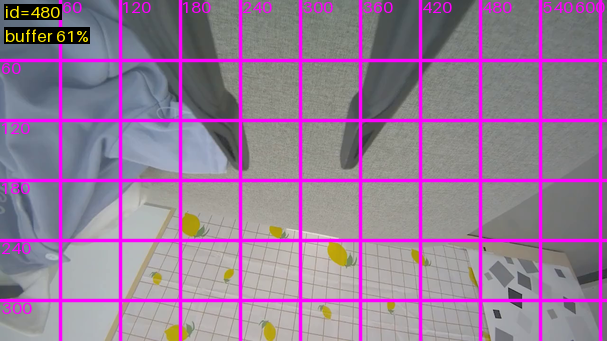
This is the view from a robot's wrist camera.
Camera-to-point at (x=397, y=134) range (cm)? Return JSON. {"result_cm": 21.3}
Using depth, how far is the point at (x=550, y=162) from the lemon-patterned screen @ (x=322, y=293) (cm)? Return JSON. {"result_cm": 74.3}
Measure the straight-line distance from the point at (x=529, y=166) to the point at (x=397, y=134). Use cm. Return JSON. {"result_cm": 15.6}
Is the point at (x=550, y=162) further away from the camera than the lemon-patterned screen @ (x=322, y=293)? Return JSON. {"result": false}
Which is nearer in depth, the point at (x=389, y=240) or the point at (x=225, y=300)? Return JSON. {"result": "point at (x=389, y=240)"}
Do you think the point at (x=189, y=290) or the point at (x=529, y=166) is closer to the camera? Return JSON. {"result": "point at (x=529, y=166)"}
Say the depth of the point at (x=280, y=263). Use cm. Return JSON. {"result_cm": 85.3}
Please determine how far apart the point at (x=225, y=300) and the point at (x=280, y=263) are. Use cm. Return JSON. {"result_cm": 21.8}
